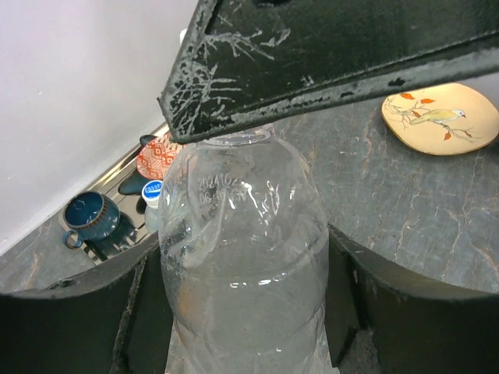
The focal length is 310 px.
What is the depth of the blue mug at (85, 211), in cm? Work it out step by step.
Physical size ≈ 8.9 cm
Opposite edges: (80, 194), (95, 240)
Size in the image = √((95 − 80)² + (240 − 194)²) = 48 px
Distance = focal length × physical size / size in the image = 310 × 8.9 / 48 = 57.5 cm
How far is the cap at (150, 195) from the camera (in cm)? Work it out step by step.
Physical size ≈ 3.1 cm
Opposite edges: (148, 206), (153, 181)
Size in the image = √((153 − 148)² + (206 − 181)²) = 25 px
Distance = focal length × physical size / size in the image = 310 × 3.1 / 25 = 38.4 cm
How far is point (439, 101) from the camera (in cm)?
61.1
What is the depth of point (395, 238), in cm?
47.7
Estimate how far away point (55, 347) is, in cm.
5.6
